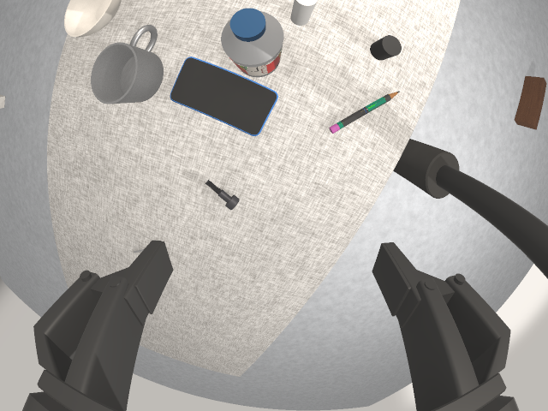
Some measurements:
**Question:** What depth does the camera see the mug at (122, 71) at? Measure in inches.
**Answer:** 10.1in

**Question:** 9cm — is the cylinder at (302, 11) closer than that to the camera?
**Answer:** no

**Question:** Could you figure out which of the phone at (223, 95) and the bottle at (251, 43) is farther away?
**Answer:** the phone

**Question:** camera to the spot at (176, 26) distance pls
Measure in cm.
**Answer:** 23.8cm

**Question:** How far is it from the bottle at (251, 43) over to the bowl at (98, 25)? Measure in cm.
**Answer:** 28.2cm

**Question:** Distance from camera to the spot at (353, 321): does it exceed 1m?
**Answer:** yes

